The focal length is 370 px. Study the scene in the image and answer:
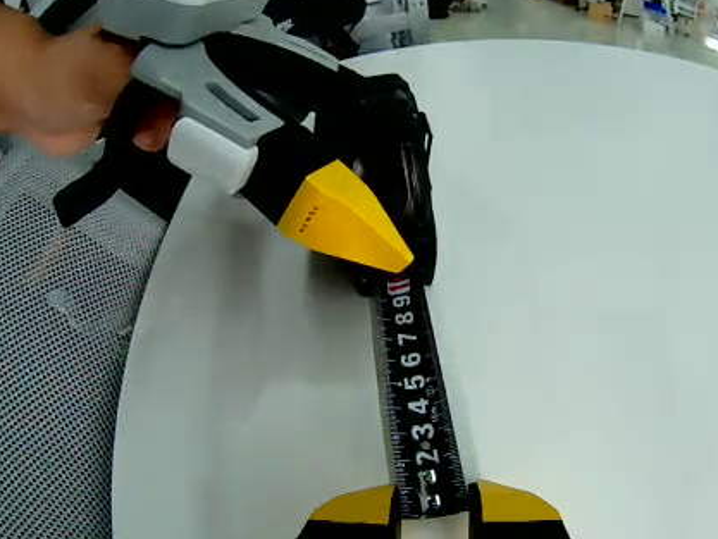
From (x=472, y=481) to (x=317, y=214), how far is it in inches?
4.49

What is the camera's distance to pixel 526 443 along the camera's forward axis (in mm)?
114

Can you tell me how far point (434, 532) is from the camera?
4.11 inches

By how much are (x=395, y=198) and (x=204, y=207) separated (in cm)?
17.6

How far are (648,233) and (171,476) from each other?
11.05 inches

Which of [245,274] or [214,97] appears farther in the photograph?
[245,274]

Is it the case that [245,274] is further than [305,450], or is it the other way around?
[245,274]

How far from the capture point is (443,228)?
0.189 m

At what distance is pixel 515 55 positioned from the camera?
1.183 feet

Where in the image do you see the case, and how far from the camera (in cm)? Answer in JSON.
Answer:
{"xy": [395, 176], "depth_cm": 15.4}

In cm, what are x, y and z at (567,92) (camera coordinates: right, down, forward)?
(18.0, -17.0, 26.7)

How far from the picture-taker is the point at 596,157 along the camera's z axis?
0.645 ft

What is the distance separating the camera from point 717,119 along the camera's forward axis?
0.696 feet

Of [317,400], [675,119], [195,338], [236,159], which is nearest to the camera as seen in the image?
[236,159]

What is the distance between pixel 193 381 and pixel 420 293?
12.5 centimetres

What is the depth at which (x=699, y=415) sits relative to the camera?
9.3cm

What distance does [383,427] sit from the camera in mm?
134

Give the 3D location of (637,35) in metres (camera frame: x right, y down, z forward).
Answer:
(2.485, -2.432, 2.217)
